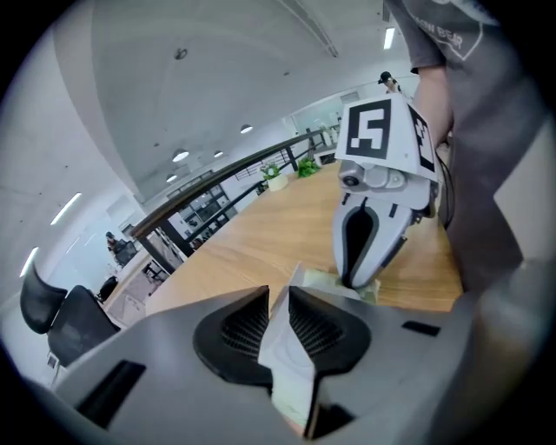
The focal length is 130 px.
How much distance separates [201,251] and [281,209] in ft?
1.286

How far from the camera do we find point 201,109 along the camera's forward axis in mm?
2896

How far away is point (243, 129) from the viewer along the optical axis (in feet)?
15.428

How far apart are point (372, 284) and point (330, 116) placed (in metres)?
6.647

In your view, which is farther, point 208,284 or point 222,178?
point 222,178

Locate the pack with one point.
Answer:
[334, 282]

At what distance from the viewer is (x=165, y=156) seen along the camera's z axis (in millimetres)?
3653

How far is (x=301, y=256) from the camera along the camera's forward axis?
285mm

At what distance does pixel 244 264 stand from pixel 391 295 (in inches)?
12.69

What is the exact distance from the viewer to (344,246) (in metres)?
0.145

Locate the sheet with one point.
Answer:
(282, 348)

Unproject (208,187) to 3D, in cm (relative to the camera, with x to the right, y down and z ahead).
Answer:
(-42.6, -21.8, 74.2)

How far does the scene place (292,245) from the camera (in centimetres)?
32.7

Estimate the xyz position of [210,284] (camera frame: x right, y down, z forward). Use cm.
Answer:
(-18.5, 17.3, 32.3)

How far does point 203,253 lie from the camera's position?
19.46 inches

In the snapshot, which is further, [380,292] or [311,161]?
[311,161]

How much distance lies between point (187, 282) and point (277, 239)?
1.118 feet

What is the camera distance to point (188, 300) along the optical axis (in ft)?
0.976

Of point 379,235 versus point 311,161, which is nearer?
point 379,235
